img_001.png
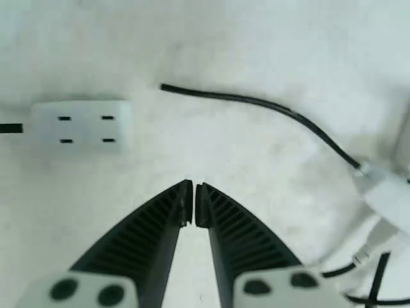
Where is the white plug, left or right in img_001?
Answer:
left
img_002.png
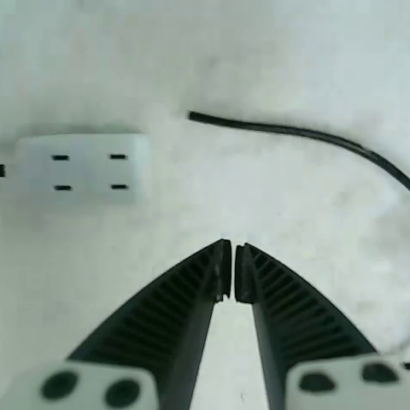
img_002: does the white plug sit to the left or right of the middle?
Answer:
left
